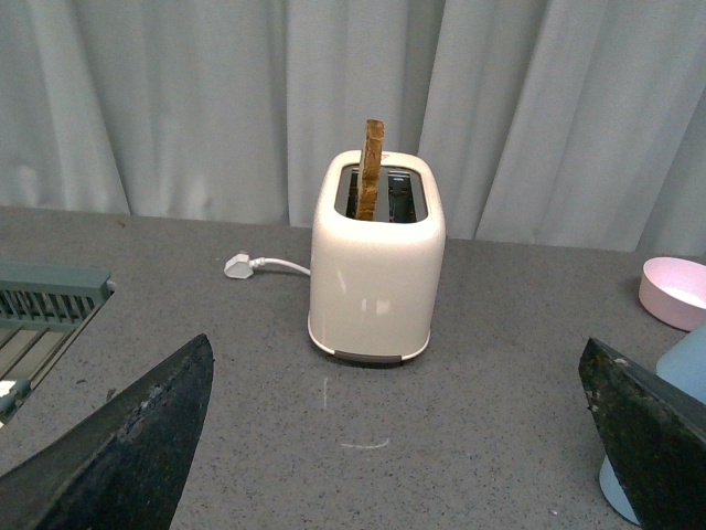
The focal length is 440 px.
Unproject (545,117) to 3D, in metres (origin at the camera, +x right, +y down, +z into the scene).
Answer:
(0.267, -0.213, 0.606)

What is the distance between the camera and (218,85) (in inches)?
24.76

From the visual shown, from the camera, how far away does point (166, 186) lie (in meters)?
0.73

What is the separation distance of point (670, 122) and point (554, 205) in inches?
7.22

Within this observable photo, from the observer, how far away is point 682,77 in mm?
577

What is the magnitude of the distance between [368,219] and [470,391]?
0.21 m

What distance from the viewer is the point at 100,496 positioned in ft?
0.20

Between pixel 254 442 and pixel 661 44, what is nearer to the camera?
pixel 254 442

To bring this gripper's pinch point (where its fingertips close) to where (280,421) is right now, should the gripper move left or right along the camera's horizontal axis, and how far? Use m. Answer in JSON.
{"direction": "left", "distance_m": 0.079}

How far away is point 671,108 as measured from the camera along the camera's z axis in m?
0.60

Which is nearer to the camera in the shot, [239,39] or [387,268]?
[387,268]

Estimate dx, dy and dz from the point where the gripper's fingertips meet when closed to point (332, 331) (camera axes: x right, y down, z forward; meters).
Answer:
(-0.031, 0.044, 0.359)

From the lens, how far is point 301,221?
738 millimetres

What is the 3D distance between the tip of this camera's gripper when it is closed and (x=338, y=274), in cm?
32.2

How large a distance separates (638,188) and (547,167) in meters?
0.15

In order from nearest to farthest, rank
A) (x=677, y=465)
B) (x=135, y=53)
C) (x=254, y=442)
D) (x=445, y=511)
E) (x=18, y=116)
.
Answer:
1. (x=677, y=465)
2. (x=445, y=511)
3. (x=254, y=442)
4. (x=135, y=53)
5. (x=18, y=116)

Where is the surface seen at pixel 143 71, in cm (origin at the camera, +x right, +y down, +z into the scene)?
(-30.1, -28.9, 63.1)

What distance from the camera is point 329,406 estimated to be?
0.44m

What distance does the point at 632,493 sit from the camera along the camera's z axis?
0.08m

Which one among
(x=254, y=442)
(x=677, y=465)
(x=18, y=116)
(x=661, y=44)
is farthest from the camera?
(x=18, y=116)

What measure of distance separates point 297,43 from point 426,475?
0.54 m

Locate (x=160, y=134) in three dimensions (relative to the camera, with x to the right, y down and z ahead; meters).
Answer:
(-0.299, -0.215, 0.683)

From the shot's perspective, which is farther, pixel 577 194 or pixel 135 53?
pixel 577 194

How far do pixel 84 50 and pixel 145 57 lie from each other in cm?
8.1

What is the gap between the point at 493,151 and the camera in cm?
65.9

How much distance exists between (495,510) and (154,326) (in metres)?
0.41

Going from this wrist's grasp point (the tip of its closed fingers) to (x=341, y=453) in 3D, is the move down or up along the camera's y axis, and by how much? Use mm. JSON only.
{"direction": "down", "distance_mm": 145}
